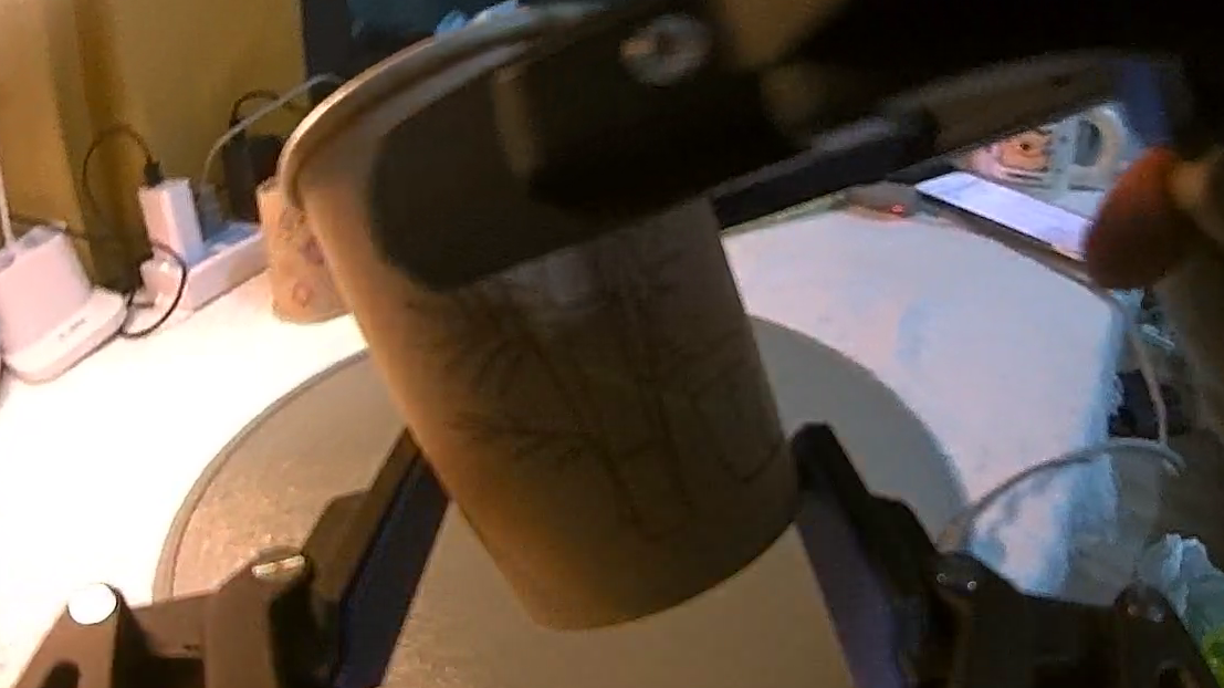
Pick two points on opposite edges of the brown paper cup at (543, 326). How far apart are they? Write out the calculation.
Real size ≈ 5.3 cm
Opposite edges: (397, 404), (719, 234)
Apparent size = √((719 - 397)² + (404 - 234)²) = 364 px
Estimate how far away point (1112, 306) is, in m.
0.32
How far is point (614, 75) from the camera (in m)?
0.05
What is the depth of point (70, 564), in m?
0.20
